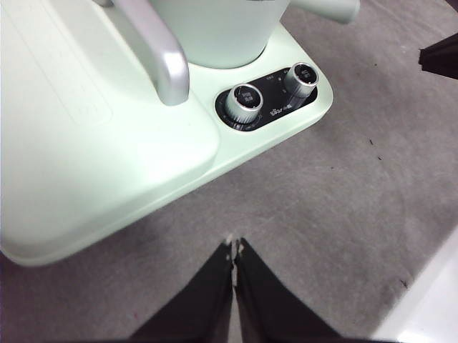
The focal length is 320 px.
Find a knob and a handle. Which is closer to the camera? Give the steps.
Knob: at (244, 100), depth: about 29.7 cm
Handle: at (166, 67), depth: about 22.8 cm
Depths: 22.8 < 29.7
Closer to the camera: handle
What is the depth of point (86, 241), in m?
0.230
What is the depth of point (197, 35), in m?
0.295
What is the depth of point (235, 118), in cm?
29.7
